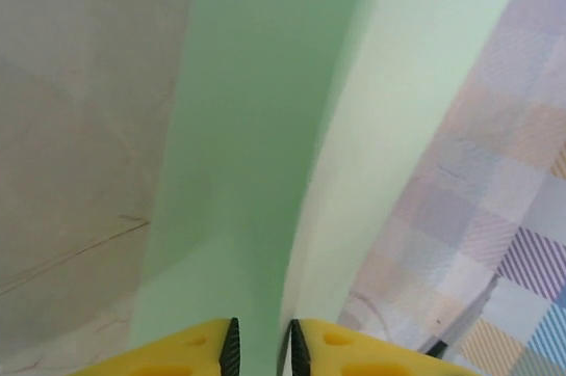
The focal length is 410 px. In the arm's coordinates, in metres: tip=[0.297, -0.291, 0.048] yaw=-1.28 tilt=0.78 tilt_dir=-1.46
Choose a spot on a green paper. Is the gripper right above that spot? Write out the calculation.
Green paper: pixel (275, 0)
Spot straight below the gripper: (186, 271)
Offset right in the image ≈ 0.030 m
Offset up in the image ≈ 0.065 m
Image right, in the arm's axes = (cos(yaw), sin(yaw)) = (cos(-1.28), sin(-1.28)) = (0.287, -0.958)
Image up, in the arm's axes = (-sin(yaw), cos(yaw)) = (0.958, 0.287)
Move = offset right · image right + offset up · image up = 0.030 · (0.287, -0.958) + 0.065 · (0.958, 0.287) = (0.071, -0.010) m
Goal = tip + move = (0.297, -0.291) + (0.071, -0.010) = (0.368, -0.301) m
Length of the move = √(0.071² + (-0.010)²) = 0.072 m
Lined up (within 0.02 m)? 0.072 ≥ 0.02, so no
